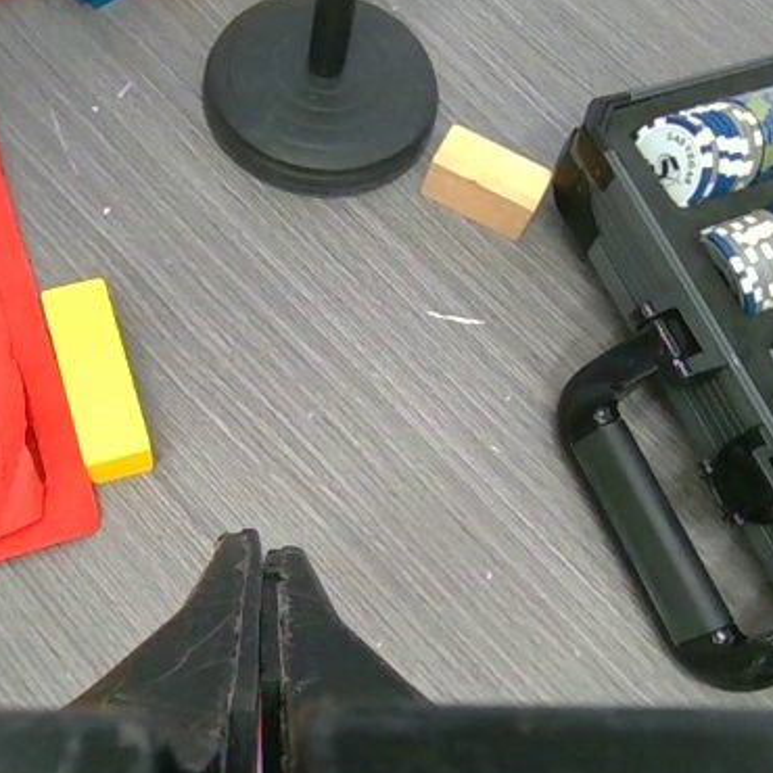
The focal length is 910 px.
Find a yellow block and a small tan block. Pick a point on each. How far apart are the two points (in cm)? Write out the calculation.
Yellow block: at (76, 303), depth: about 35.2 cm
Small tan block: at (487, 182), depth: about 39.1 cm
Offset across the image: about 18.0 cm
Depth offset = 39.1 - 35.2 = 3.9 cm
Straight-line distance = sqrt(offset across the image^2 + depth offset^2) = sqrt(18.0^2 + 3.9^2) = 18.4 cm
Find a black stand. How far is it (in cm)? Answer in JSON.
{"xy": [322, 74], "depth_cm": 40.5}
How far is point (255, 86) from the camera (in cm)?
40.6
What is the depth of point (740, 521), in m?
0.33
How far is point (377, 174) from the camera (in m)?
0.41
